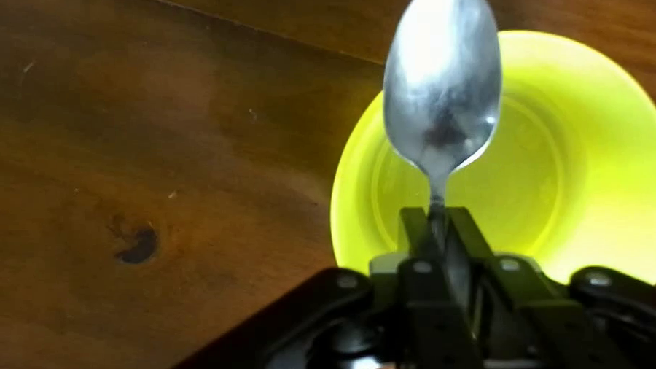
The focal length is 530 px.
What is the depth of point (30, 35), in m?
0.21
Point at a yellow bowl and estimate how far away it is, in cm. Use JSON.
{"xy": [568, 190], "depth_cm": 22.1}
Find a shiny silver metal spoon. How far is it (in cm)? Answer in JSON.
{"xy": [442, 83], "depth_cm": 15.5}
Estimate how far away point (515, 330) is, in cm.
10.7
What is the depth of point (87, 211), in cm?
22.1
